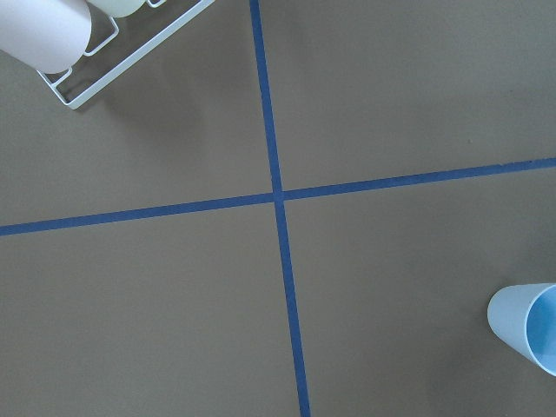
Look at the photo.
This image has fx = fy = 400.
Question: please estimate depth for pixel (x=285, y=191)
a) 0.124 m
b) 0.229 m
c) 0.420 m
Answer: c) 0.420 m

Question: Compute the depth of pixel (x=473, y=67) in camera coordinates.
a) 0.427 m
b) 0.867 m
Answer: a) 0.427 m

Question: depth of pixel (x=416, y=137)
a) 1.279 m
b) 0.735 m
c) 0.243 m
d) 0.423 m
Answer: d) 0.423 m

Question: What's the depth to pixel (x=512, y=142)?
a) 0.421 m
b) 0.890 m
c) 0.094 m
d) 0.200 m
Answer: a) 0.421 m

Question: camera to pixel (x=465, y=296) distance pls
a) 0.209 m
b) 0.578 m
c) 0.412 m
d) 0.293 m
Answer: c) 0.412 m

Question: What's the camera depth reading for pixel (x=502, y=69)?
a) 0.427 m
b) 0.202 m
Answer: a) 0.427 m

